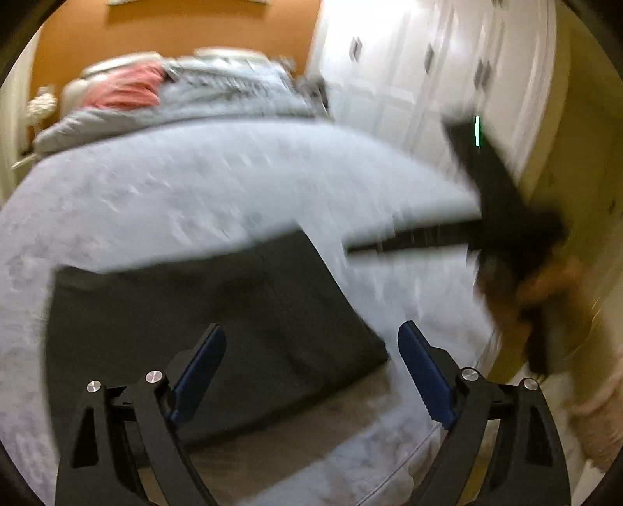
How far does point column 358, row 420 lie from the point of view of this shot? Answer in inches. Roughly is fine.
Looks like 6 inches.
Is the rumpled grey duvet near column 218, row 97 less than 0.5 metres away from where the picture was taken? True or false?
false
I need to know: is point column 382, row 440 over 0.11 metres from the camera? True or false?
true
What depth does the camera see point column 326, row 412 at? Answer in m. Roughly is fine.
I'd say 0.17 metres.
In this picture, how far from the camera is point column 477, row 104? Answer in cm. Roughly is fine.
Approximately 104 centimetres.
